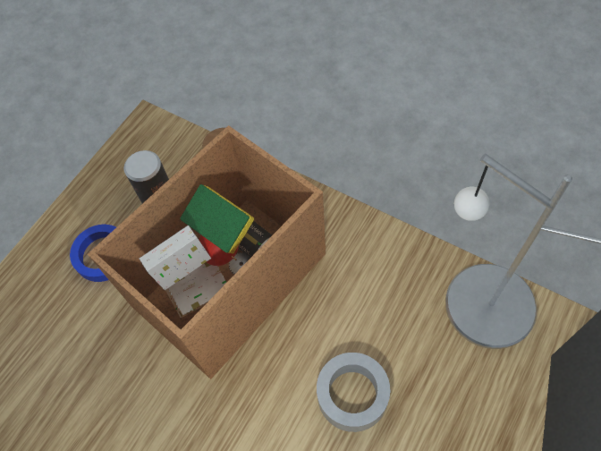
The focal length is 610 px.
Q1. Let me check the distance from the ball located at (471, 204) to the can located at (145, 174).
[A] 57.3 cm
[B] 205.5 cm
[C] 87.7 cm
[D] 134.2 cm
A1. [A]

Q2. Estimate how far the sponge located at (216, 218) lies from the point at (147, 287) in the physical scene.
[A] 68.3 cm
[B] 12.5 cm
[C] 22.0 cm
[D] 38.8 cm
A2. [C]

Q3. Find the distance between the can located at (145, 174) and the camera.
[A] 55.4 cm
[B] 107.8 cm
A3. [B]

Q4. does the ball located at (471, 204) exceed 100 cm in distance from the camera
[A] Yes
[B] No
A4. [B]

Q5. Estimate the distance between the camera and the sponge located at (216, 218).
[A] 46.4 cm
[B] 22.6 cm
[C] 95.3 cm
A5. [C]

